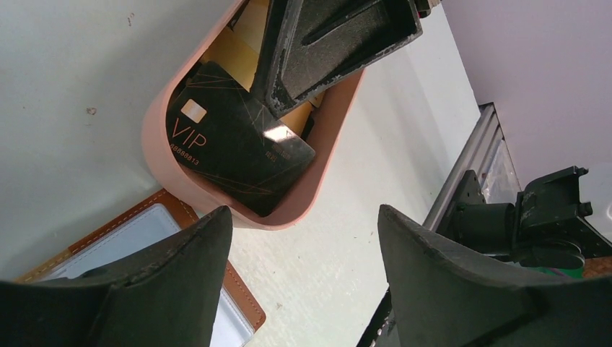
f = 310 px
camera depth of point (181,233) (centimetres):
10.8
point (386,94) camera depth (centimetres):
34.3
Euclidean point (195,160)–point (386,94) (centimetres):
24.9
